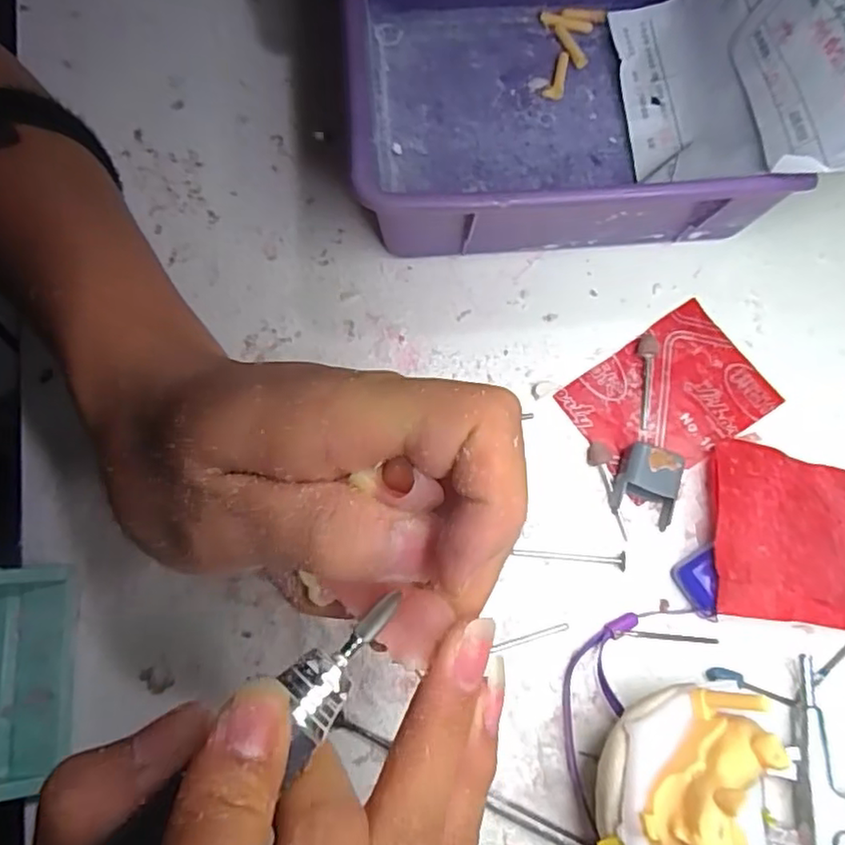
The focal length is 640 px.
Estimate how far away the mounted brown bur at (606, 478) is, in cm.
26.5
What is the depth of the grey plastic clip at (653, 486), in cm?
26.1
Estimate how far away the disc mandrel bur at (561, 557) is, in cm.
25.8
